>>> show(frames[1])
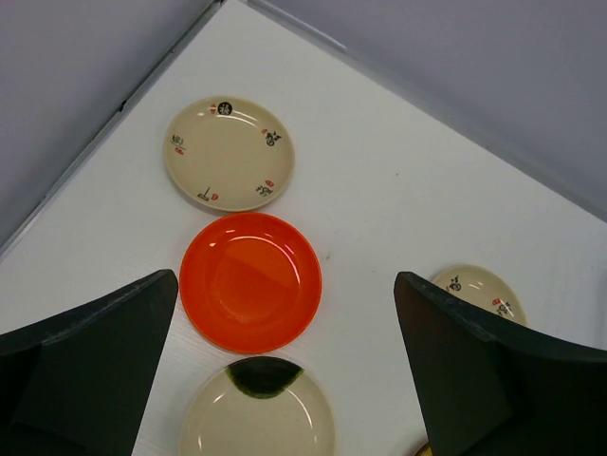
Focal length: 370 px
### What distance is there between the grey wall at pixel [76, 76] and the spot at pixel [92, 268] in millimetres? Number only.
205

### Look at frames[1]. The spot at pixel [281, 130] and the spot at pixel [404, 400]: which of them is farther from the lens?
spot at pixel [281, 130]

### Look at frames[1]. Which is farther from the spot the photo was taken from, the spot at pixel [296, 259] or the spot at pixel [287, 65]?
spot at pixel [287, 65]

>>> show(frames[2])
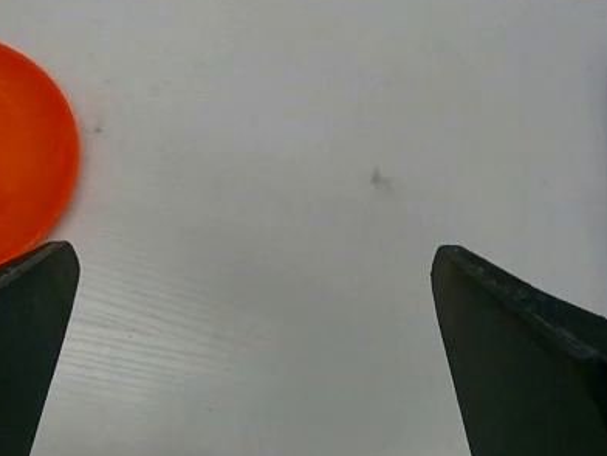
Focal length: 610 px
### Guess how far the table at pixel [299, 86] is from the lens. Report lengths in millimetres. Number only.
425

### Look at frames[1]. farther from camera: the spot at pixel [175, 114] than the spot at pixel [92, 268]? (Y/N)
Y

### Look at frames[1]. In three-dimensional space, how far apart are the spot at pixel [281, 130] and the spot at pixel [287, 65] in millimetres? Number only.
118

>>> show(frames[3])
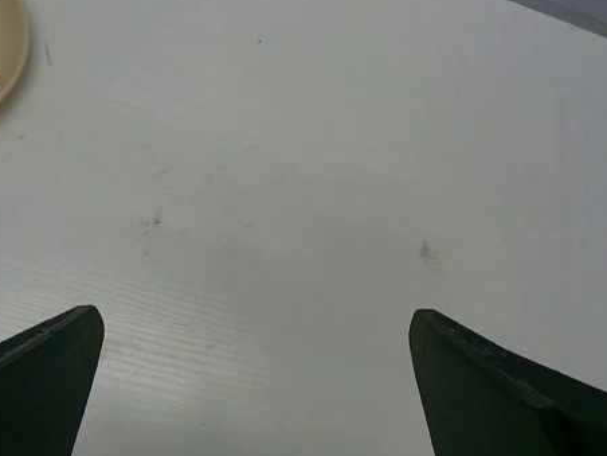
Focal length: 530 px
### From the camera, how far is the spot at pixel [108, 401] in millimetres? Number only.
290

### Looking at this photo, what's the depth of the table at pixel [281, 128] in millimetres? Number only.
378

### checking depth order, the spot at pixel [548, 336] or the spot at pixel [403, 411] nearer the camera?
spot at pixel [403, 411]

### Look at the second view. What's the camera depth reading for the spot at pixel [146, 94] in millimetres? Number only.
386

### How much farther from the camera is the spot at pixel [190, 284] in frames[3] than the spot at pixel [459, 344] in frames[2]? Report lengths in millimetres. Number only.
191

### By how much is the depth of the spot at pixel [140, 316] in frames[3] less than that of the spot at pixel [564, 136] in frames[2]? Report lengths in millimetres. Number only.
182

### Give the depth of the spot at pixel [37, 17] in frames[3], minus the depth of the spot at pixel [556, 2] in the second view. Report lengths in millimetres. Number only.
-184

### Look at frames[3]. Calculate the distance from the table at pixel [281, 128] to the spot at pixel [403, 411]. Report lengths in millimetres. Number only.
210

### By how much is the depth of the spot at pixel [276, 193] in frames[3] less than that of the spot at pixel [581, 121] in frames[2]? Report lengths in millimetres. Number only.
139

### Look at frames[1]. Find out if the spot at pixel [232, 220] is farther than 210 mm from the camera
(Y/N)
Y

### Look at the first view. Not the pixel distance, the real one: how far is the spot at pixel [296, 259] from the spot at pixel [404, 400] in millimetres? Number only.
197

